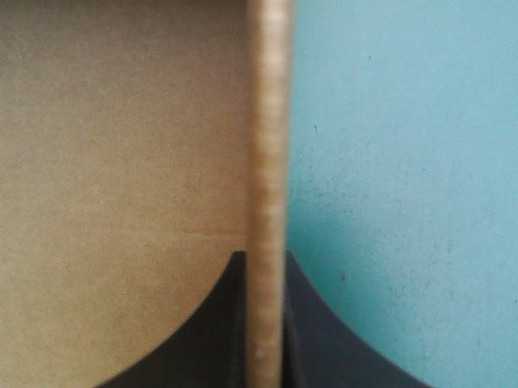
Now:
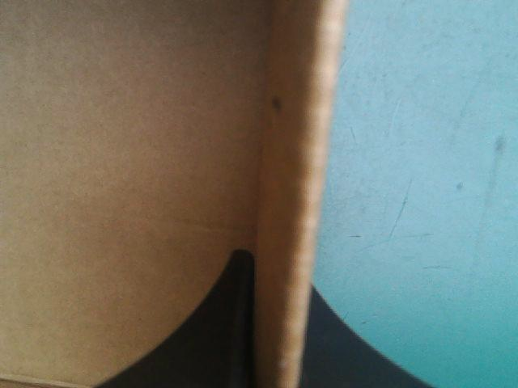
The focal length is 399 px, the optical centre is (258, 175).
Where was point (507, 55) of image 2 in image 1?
[340, 210]
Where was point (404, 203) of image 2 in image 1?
hidden
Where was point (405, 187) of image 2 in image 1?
hidden
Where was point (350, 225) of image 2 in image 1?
hidden
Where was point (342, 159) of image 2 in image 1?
hidden
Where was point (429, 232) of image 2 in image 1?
hidden
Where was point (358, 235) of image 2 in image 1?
hidden
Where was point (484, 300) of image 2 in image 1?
out of view
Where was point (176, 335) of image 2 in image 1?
on the gripper
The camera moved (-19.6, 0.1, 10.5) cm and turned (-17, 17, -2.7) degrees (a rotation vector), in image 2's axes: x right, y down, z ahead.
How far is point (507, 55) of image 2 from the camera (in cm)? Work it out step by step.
Same point in image 1: (340, 210)
Lens distortion: small
Without the rotation = (340, 210) rotated by (17, -17, 2.7) degrees = (221, 91)
Shift in x = 221 − 507 = -286 px
Pixels from centre = 221 − 258 = -37 px
Depth = (focal length × move right − pixels from centre × move ahead) / shift = (399 × (-19.6) − (-37) × 10.5) / (-286) = (-7820.4 − (-388.5)) / (-286) = -7431.9 / (-286) = 26.0 cm
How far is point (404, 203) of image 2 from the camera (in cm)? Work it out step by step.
Same point in image 1: hidden, so can't triangulate
Estimated depth ≈ 26.1 cm
